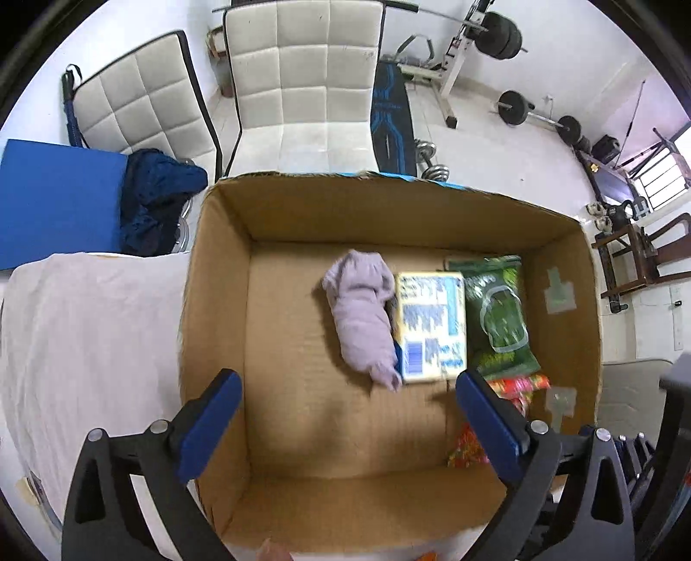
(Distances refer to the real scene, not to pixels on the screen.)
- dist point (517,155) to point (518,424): 197 centimetres.
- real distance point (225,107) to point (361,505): 185 centimetres.
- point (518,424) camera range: 6 centimetres.
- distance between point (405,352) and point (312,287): 11 centimetres.
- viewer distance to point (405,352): 22 centimetres.
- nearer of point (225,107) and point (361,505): Point (361,505).
